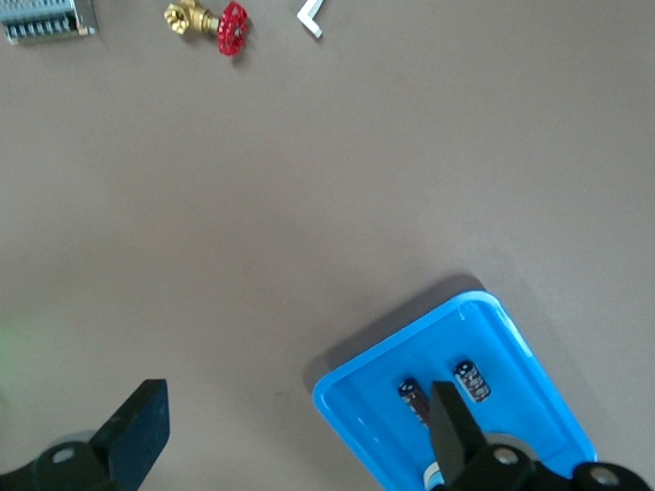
Vertically in the frame, which direction is the blue tray seen at (x=358, y=398) from the red valve seen at (x=233, y=24): down or up?

Down

How do I get the white bracket seen at (x=306, y=14) to the location of the red valve seen at (x=233, y=24)? Answer in camera directions: left/right, up/down, forward/back. Give it in centimetres.

7.2 centimeters left / 1.6 centimeters down / 1.1 centimeters back

Someone wants to drag the red valve seen at (x=233, y=24) to the blue tray seen at (x=358, y=398). Do they drag it right or left in the picture?

Right

